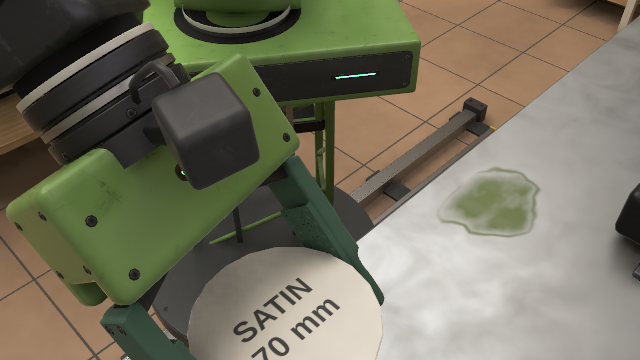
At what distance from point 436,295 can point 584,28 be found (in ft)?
7.652

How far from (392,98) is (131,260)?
6.293ft

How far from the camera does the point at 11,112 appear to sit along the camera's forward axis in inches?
65.45

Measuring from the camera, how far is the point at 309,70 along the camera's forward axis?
752 mm

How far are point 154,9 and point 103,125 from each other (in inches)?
25.92

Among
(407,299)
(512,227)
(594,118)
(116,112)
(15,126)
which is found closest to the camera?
(116,112)

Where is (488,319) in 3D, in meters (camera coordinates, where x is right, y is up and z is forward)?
(0.118, -0.098, 0.417)

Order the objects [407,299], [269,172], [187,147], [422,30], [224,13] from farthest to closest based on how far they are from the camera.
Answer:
1. [422,30]
2. [224,13]
3. [407,299]
4. [269,172]
5. [187,147]

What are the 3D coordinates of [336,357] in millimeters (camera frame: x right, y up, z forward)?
(7, -77, 260)

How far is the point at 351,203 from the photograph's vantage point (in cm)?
134.3

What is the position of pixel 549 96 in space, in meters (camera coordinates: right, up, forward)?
(0.236, 0.086, 0.612)

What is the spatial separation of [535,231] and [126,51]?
366mm

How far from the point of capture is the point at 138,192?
221mm

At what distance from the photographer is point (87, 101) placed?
0.217 metres

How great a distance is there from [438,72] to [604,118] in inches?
65.15

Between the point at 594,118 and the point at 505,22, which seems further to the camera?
the point at 505,22

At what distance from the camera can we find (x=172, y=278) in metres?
1.193

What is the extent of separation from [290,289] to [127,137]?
11.2 centimetres

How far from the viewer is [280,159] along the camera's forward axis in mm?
268

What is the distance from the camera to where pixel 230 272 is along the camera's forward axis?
0.294 meters

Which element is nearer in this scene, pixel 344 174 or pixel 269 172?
pixel 269 172

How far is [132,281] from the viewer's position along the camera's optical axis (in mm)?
214

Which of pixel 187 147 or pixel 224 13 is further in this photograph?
pixel 224 13
